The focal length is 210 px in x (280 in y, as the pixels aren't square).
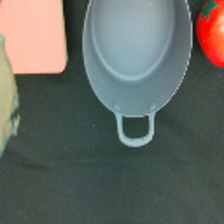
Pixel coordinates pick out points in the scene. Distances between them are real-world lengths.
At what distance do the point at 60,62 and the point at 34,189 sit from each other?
206 millimetres

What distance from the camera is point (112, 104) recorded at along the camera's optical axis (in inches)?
10.49

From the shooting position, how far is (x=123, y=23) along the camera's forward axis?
284 millimetres

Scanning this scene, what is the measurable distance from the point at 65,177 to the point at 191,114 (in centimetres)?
22.5

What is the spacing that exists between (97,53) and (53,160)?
158 millimetres

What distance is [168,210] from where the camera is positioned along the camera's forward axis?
0.41m

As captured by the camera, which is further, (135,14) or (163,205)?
(163,205)

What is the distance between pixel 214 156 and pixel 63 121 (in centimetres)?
25.4

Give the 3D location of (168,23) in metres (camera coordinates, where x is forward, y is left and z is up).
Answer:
(0.284, -0.075, 0.090)

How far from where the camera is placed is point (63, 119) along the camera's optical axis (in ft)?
1.09

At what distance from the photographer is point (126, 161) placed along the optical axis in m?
0.36

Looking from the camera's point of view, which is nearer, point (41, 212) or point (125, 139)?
point (125, 139)

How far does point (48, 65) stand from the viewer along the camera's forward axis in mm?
261

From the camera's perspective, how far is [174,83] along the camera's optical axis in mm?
259

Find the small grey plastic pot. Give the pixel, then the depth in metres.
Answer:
(139,55), 0.298 metres

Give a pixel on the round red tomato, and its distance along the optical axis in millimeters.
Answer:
(212, 32), 245 millimeters

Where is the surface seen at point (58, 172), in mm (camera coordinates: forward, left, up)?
(369, 92, -75)

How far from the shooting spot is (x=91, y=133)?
344 millimetres
